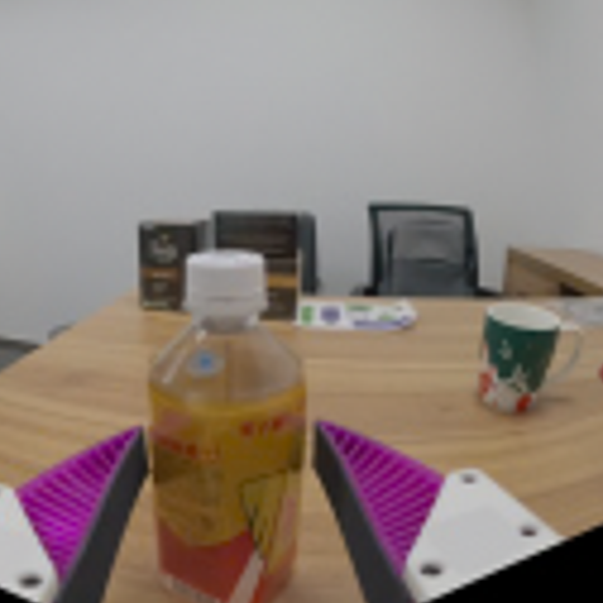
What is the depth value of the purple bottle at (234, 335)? I can't tell, because I don't see any purple bottle.
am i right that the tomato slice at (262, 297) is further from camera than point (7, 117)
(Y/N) I don't see a tomato slice.
